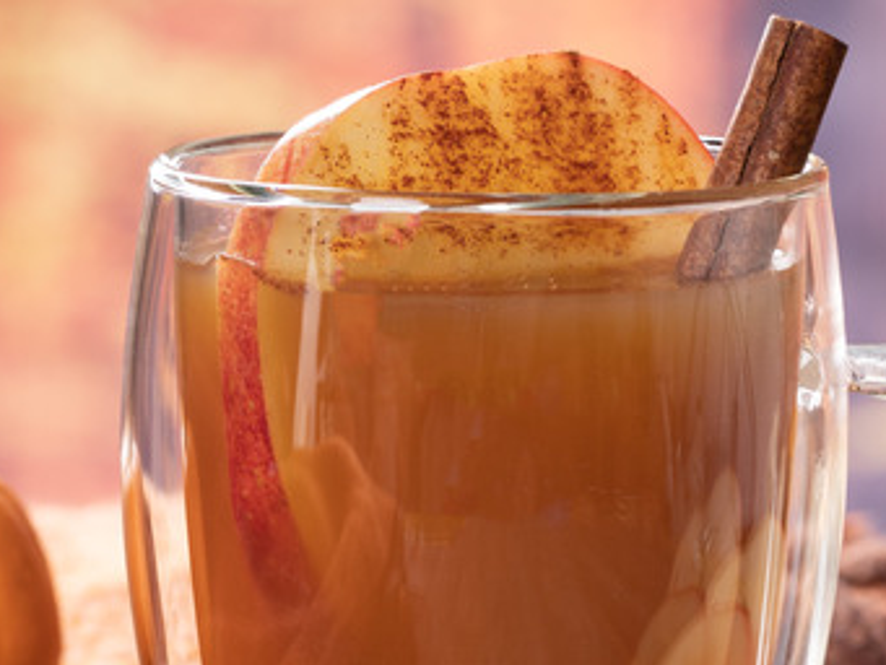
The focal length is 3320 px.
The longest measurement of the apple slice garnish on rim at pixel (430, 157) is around 6.3 cm.
